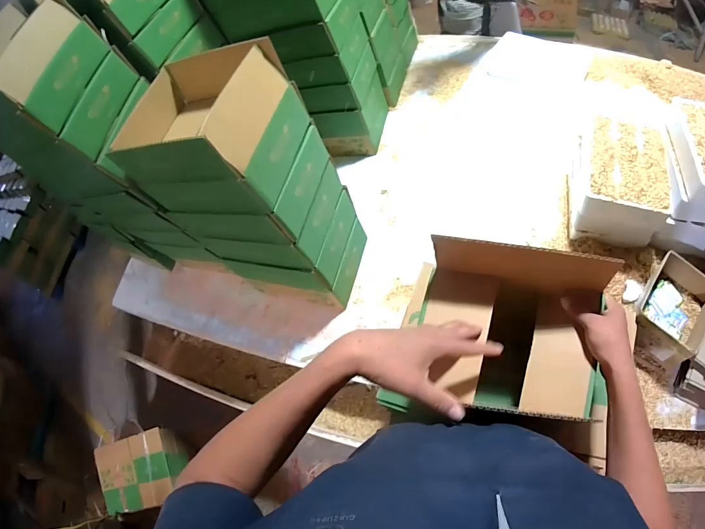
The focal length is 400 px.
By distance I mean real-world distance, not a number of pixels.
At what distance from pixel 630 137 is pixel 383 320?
66.0 cm

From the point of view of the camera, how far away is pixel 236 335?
0.928 m

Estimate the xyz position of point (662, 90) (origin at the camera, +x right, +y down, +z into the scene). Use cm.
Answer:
(94.7, -57.3, 87.1)

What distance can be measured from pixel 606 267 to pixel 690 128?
0.445 meters

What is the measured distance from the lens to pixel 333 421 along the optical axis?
2.973 ft

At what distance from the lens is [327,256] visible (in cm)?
77.0

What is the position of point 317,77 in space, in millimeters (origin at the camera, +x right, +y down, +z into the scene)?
(-85, -402, 788)

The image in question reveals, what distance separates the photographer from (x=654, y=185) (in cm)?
57.3

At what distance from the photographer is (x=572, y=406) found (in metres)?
0.420

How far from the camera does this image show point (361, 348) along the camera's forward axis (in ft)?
1.256

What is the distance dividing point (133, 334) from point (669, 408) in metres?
2.250

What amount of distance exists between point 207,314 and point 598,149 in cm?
98.4

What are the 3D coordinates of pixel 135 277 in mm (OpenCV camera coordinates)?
(-694, 34, 1125)

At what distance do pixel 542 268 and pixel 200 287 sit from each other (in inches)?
34.60

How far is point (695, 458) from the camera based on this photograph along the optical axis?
53.5cm

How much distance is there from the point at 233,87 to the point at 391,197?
567mm

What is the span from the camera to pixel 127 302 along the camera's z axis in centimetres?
106.3

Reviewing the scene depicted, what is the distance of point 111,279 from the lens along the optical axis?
74.05 inches
